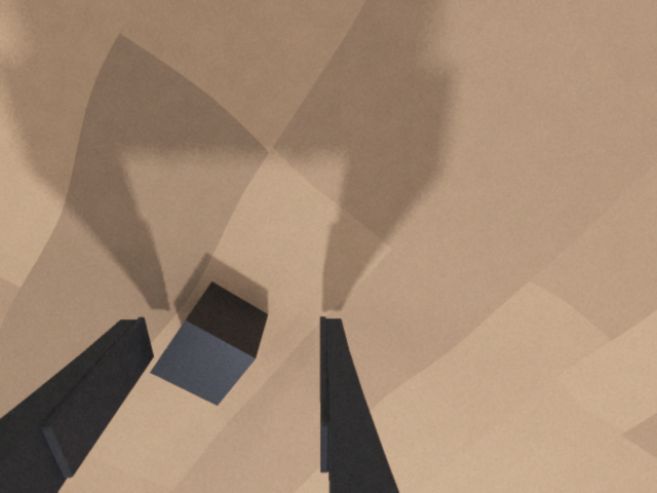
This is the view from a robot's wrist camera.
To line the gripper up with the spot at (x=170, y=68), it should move 1.5 centimetres left and 8.8 centimetres up.
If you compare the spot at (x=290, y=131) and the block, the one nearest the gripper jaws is the block.
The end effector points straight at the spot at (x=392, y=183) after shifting 5.7 centimetres right and 5.2 centimetres up.
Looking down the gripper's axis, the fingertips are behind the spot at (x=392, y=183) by 1.8 centimetres.
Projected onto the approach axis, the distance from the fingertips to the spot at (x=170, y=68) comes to 1.9 centimetres.
